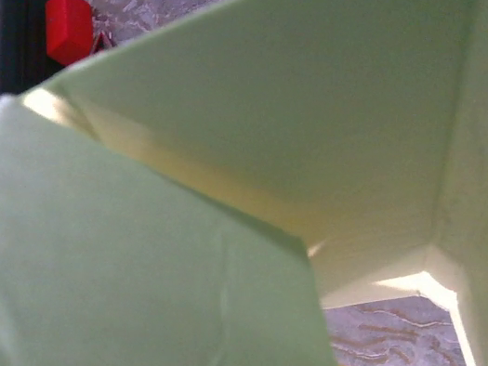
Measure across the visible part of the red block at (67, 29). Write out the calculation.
Physical size ≈ 3.9 cm
Opposite edges: (47, 30), (92, 29)
Apparent size = sqrt((92 - 47)^2 + (30 - 29)^2) = 45 px
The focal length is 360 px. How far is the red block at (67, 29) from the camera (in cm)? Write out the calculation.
Distance from the camera = focal length * physical size / apparent size = 360 * 3.9 / 45 = 31.2 cm
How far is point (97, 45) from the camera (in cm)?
31.0
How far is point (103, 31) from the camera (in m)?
0.31
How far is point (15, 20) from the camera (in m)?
0.30
